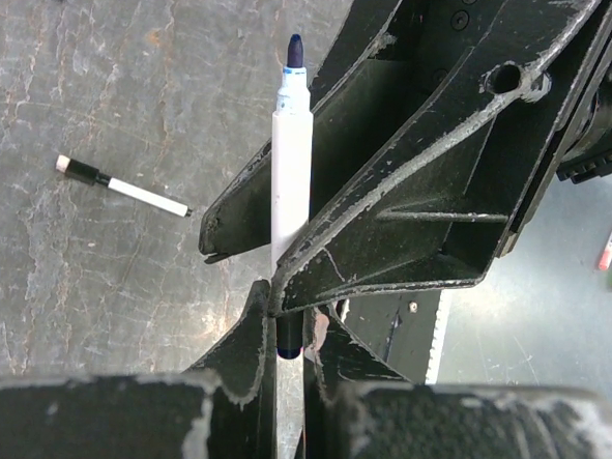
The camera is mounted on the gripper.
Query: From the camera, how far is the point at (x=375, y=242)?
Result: 12.2 centimetres.
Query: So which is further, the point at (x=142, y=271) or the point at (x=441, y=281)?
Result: The point at (x=142, y=271).
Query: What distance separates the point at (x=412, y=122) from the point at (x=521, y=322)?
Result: 51.2 centimetres.
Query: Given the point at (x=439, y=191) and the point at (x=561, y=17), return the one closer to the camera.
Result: The point at (x=561, y=17).
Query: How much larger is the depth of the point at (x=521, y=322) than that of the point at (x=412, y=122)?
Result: 43.2 centimetres.
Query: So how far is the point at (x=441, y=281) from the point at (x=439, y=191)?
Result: 2.8 centimetres.
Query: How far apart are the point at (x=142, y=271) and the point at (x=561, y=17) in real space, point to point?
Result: 33.2 centimetres.
